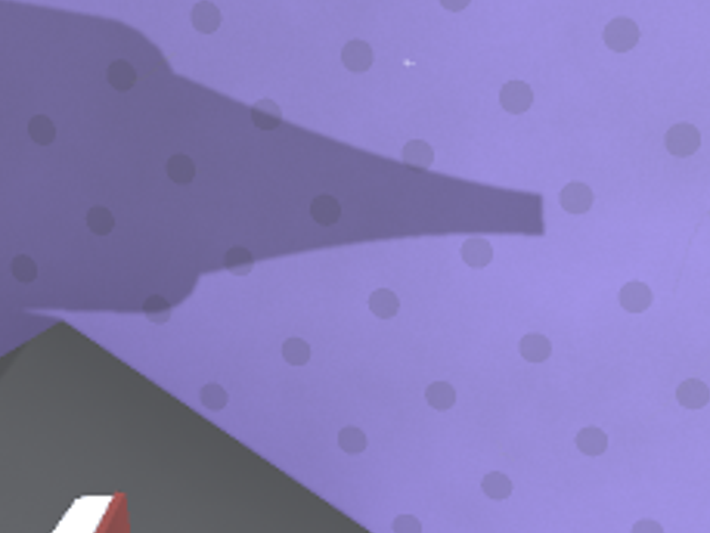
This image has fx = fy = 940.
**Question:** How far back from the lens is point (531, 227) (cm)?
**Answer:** 18.1 cm

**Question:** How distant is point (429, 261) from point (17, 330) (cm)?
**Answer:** 9.7 cm

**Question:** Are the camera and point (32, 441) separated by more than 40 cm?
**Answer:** no

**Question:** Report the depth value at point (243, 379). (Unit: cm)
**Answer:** 20.8 cm

